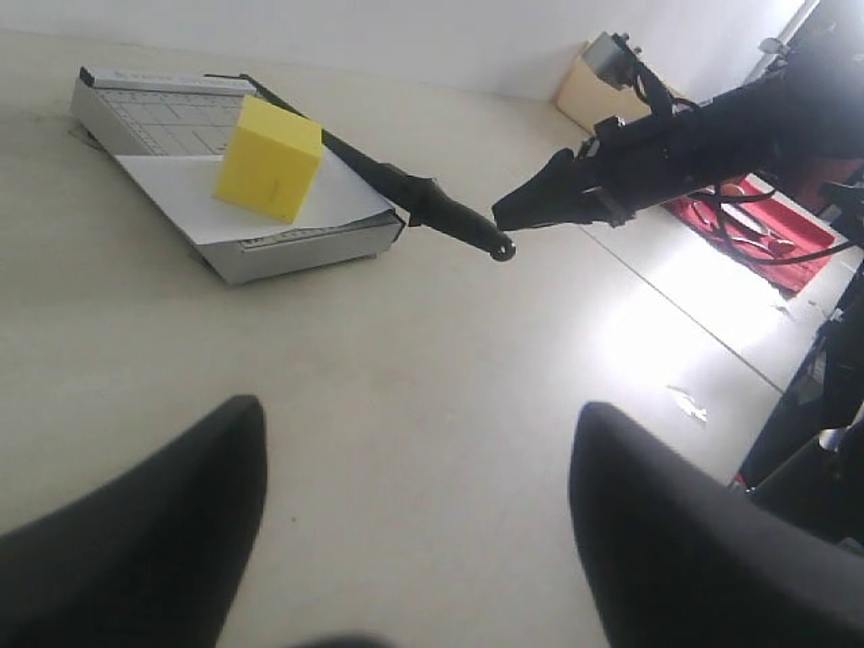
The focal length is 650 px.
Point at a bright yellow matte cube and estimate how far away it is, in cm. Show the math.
Location: (272, 161)
Endpoints: (253, 209), (288, 113)
Span in the image = √((288 - 253)² + (209 - 113)²) = 102 px
True span ≈ 7.8 cm
Distance = focal length × true span / span in the image = 650 × 7.8 / 102 = 49.7 cm
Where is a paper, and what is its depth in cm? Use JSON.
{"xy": [178, 182], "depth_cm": 46.6}
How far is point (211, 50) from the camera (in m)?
0.758
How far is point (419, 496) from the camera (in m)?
0.399
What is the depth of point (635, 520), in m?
0.093
